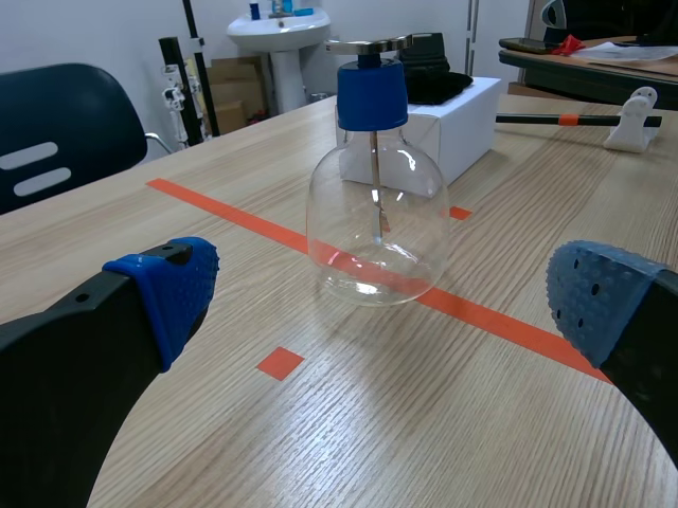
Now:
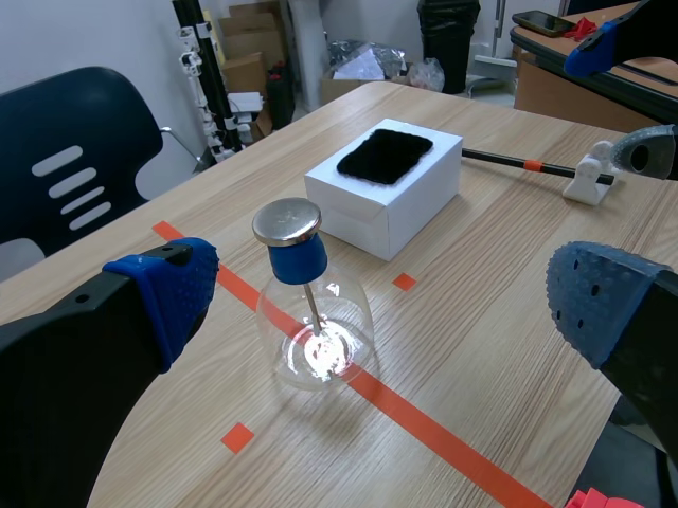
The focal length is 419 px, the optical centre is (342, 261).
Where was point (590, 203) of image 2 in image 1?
[636, 150]
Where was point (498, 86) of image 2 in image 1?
hidden
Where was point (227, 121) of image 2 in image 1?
hidden
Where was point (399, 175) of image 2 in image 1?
[445, 99]
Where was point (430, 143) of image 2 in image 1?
[470, 79]
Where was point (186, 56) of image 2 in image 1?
[170, 91]
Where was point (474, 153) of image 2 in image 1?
[503, 117]
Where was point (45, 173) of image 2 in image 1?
[12, 166]
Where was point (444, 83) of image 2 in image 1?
hidden
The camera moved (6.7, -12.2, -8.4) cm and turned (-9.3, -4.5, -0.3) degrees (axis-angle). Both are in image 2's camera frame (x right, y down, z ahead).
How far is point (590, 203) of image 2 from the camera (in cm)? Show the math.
Same point in image 1: (636, 150)
Lens distortion: small
With the camera's turn undone = (636, 150) rotated by (9.3, 4.5, 0.3) degrees = (710, 65)
Parallax in y = 65 - 203 = -138 px
Pixels from centre = 65 - 261 = -196 px
Depth = (focal length × move down - pixels from centre × move ahead) / parallax = (419 × (-12.2) - (-196) × (-8.4)) / (-138) = (-5111.8 - 1646.4) / (-138) = -6758.2 / (-138) = 49.0 cm
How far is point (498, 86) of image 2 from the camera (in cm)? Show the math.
Same point in image 1: hidden, so can't triangulate
Depth ≈ 245.4 cm
